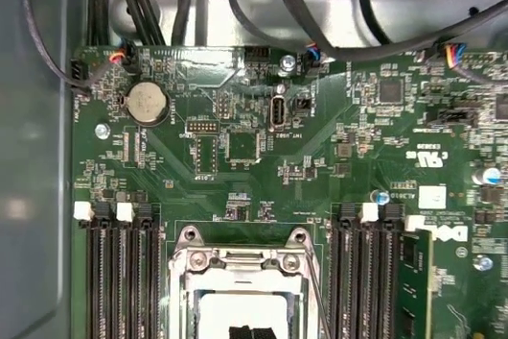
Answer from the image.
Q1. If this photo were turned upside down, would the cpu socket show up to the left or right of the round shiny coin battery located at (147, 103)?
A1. left

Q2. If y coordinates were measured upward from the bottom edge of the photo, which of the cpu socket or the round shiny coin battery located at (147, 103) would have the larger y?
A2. the round shiny coin battery

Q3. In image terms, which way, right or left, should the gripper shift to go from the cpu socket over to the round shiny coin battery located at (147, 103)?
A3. left

